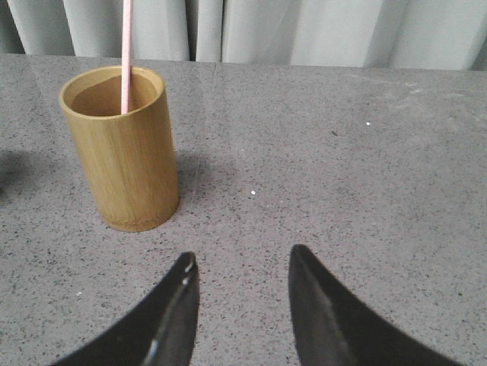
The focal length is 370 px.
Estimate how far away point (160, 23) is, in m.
0.58
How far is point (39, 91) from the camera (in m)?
0.53
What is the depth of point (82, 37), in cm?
60.2
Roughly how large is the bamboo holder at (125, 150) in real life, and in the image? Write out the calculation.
Physical span: about 14.7 cm
Edge pixels: (103, 67), (158, 225)
Apparent span = sqrt((158 - 103)^2 + (225 - 67)^2) = 167 px
